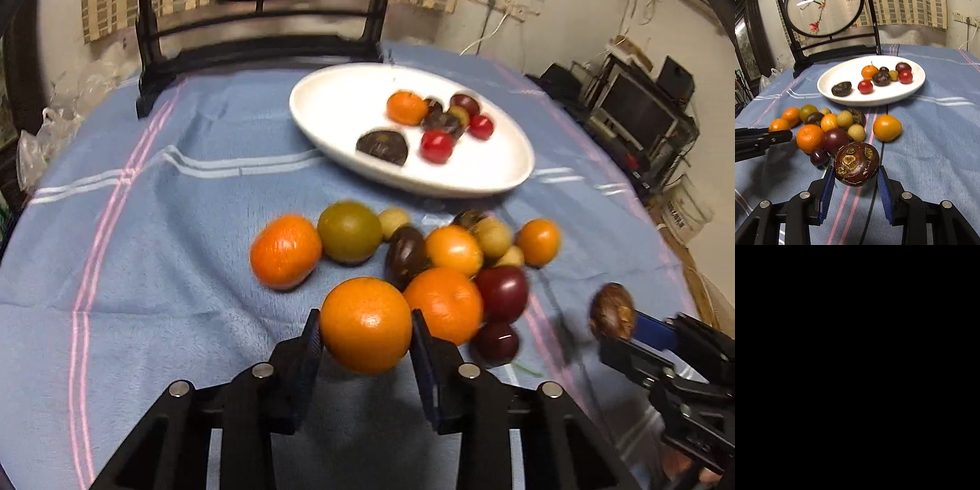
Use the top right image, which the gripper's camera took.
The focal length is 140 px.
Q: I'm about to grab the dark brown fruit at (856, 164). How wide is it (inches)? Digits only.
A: 1.5
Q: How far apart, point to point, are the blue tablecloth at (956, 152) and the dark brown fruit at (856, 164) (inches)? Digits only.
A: 5.9
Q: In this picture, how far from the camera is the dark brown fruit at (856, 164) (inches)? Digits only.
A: 4.3
